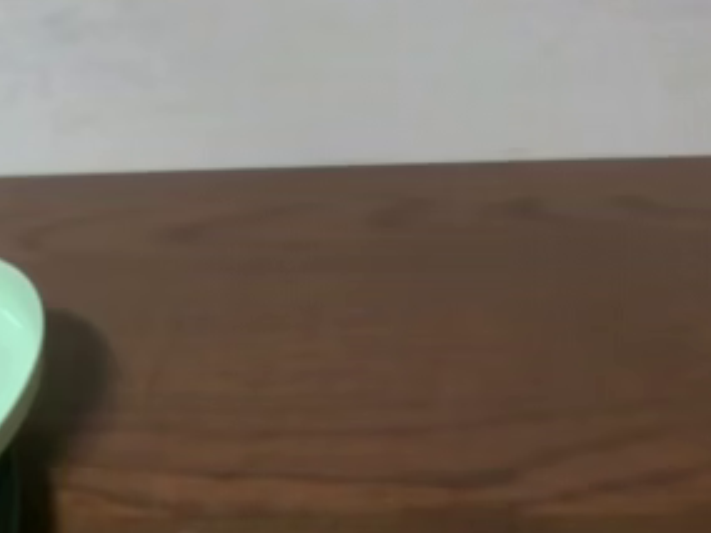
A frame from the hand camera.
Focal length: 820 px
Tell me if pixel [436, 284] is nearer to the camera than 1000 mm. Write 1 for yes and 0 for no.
1

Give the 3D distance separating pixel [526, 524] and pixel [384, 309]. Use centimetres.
16.2 cm

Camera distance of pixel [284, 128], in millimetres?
595 mm

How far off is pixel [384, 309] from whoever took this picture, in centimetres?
44.4 cm

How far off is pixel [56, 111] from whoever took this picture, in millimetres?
592 mm

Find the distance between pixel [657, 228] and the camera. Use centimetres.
50.9 cm

